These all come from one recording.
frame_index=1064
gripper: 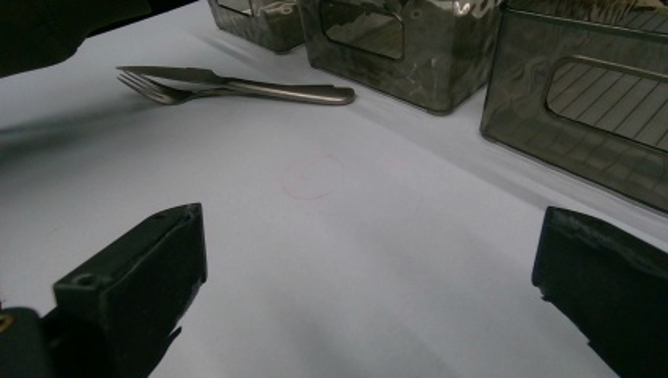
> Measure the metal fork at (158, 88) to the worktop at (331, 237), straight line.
About 234 millimeters.
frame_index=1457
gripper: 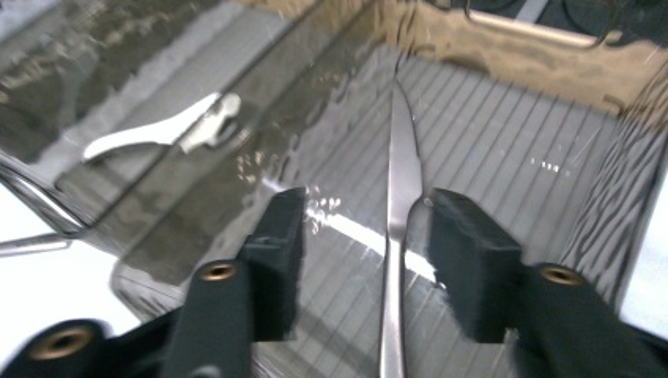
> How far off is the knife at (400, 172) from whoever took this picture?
About 217 millimeters.
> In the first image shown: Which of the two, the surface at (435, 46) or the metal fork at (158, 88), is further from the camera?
The metal fork at (158, 88).
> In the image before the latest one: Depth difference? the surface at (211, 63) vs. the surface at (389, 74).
About 108 millimeters.
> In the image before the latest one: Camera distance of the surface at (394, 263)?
About 161 millimeters.
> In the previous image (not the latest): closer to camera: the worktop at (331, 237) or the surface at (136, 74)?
The worktop at (331, 237).
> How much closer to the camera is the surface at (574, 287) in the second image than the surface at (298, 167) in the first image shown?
157 millimeters.
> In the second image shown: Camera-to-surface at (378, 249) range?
About 196 millimeters.
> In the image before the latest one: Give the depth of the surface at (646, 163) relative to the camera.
About 156 millimeters.
